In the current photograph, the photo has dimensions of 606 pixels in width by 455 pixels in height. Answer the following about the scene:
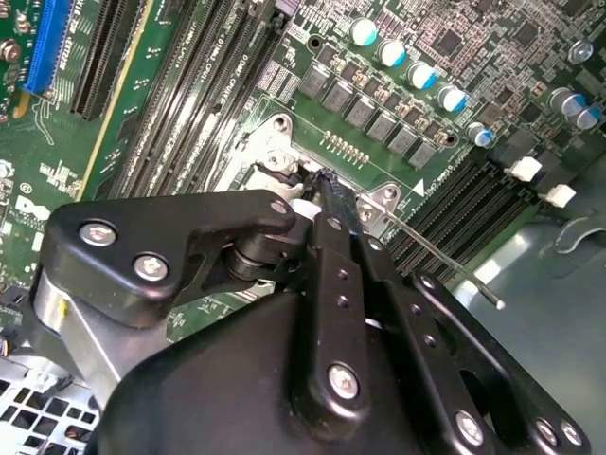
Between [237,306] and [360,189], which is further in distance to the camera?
[237,306]

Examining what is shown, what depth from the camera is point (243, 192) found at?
11.5 cm

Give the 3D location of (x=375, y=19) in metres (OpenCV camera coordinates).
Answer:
(0.026, -0.072, 0.132)

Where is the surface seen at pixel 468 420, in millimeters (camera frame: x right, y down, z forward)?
(31, 36, 68)

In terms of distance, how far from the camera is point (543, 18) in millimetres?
130

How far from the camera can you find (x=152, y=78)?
136 millimetres

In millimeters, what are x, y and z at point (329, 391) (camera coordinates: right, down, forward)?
(4, 27, 61)

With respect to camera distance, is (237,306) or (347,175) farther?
(237,306)

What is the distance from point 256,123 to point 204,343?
0.10 meters

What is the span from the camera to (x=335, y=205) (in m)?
0.14

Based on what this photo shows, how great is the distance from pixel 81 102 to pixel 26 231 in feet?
0.27

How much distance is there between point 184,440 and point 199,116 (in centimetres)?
12.4

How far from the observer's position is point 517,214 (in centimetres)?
16.7

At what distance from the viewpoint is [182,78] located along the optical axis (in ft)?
0.46

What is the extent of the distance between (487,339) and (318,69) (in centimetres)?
10.6

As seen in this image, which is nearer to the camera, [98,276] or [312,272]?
[98,276]

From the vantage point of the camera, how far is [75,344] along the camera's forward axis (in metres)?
0.07

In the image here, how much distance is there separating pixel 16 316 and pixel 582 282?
283mm

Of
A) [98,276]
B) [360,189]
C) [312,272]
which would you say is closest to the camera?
[98,276]

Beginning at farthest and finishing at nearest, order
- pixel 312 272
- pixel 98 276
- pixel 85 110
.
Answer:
pixel 85 110 > pixel 312 272 > pixel 98 276

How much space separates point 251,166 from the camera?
160 millimetres

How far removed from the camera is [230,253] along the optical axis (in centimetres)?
11.3

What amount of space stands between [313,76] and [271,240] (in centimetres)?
6.6
